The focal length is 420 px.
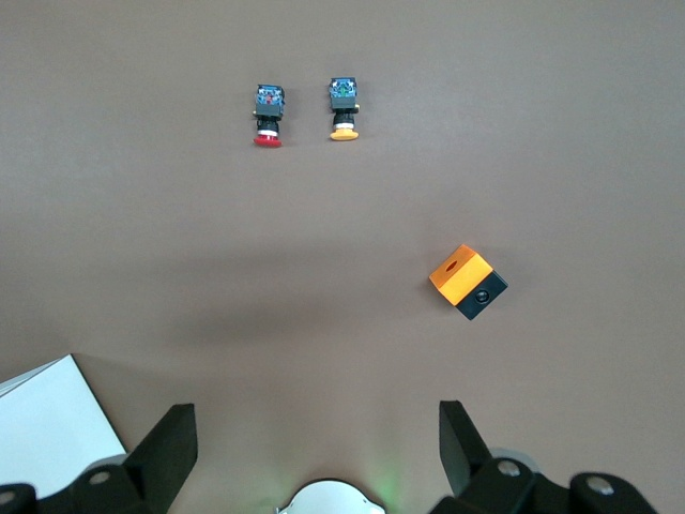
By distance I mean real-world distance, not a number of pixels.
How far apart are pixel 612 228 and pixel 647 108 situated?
0.561ft

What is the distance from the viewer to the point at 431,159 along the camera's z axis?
596 millimetres

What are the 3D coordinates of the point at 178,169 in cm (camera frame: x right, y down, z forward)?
(-24.6, -13.1, 60.8)

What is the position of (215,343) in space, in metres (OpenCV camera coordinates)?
(-0.207, 0.135, 0.662)

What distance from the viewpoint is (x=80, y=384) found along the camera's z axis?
66.2 cm

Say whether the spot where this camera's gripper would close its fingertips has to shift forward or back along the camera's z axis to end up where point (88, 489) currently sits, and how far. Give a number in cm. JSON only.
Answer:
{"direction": "back", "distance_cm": 6.4}

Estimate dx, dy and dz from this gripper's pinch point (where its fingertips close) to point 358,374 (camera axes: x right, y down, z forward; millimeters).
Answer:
(32, 126, 503)

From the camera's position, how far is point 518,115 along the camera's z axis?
580 mm

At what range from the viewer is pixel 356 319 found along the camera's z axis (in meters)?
0.648

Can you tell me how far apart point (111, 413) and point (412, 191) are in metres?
0.615

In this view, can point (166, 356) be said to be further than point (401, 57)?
Yes

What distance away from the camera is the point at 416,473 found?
0.703 meters

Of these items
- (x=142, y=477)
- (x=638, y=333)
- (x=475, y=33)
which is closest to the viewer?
(x=142, y=477)

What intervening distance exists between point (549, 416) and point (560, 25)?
0.588m

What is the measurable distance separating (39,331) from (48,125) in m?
0.324

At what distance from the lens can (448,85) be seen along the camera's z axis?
574 millimetres

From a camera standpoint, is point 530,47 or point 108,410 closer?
point 530,47

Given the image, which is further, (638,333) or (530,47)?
(638,333)

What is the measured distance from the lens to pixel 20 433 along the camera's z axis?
53.4 centimetres

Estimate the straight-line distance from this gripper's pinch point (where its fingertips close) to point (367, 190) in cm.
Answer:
47.3

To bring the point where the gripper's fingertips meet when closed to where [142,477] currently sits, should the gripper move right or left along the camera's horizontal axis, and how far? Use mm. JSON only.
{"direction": "left", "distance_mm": 45}

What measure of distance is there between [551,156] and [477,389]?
37.4 cm

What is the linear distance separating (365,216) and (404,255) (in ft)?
0.270

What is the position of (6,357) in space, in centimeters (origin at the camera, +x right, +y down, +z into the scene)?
(-55.5, 16.2, 67.3)

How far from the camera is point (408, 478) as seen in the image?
70.5 centimetres

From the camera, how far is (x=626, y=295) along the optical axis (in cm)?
62.9

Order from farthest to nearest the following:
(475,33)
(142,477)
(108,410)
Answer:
(108,410) → (475,33) → (142,477)
